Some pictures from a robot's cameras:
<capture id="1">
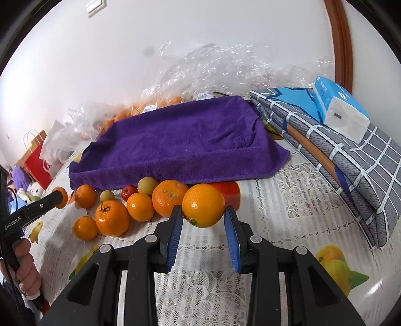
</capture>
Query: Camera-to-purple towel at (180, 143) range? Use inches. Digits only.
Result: 10.2
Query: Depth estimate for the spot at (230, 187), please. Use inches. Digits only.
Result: 6.9
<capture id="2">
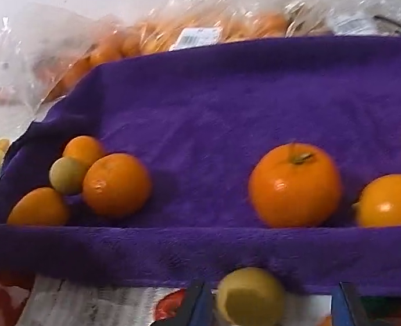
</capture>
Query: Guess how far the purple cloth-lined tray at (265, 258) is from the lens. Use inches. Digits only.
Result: 5.3
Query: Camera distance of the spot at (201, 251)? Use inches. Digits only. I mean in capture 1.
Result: 5.0
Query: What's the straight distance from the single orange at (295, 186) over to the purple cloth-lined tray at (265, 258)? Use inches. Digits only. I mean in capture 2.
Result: 1.4
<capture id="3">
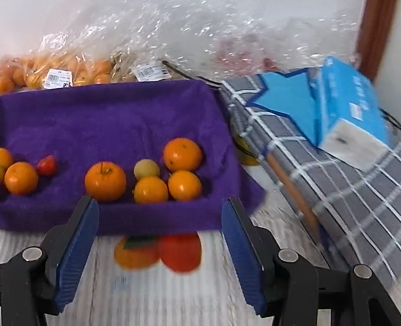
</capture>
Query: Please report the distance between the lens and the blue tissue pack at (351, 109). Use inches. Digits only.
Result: 11.0
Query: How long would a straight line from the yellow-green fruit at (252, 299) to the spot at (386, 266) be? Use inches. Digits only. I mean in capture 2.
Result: 2.1
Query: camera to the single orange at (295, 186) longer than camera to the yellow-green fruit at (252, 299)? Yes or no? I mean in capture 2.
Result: yes
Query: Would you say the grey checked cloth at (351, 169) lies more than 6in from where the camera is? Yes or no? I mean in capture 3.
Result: yes
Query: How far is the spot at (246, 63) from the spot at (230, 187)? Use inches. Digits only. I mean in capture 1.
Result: 14.5
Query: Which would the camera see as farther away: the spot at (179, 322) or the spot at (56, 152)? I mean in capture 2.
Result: spot at (56, 152)
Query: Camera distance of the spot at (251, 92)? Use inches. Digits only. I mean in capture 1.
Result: 10.4
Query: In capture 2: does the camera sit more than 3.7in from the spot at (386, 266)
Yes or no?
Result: yes
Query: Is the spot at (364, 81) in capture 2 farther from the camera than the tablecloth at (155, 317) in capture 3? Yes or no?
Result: yes
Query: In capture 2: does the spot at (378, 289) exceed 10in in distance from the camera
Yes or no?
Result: no
